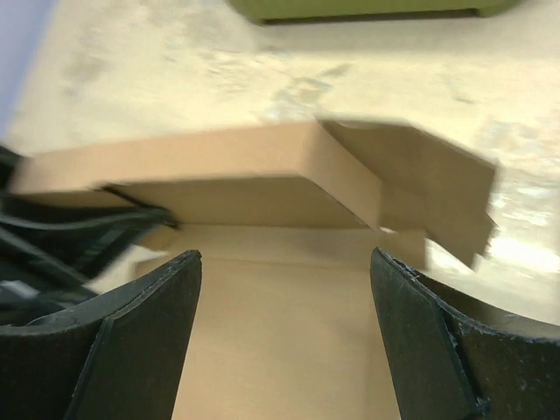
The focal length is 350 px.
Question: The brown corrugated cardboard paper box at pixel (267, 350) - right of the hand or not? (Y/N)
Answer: N

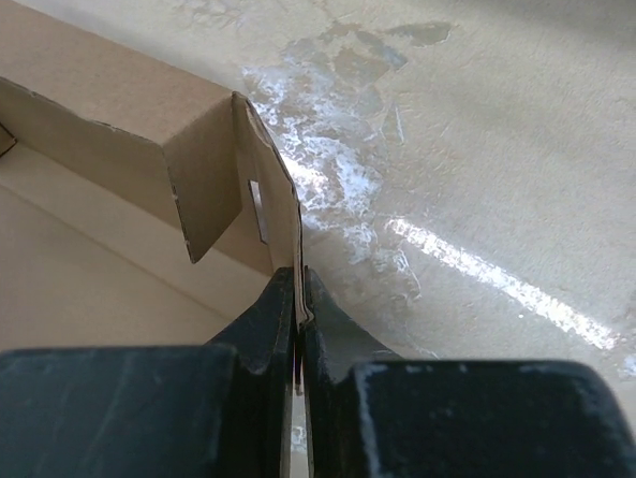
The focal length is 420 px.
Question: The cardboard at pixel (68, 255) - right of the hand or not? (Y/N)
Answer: N

